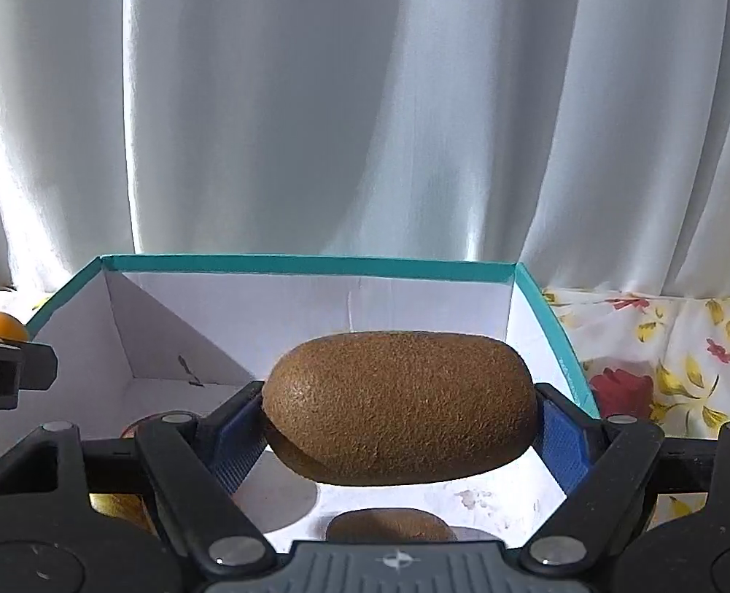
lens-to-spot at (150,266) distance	34.1 cm
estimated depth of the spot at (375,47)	37.5 cm
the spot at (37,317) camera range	27.6 cm
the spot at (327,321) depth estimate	35.4 cm
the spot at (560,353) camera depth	25.6 cm
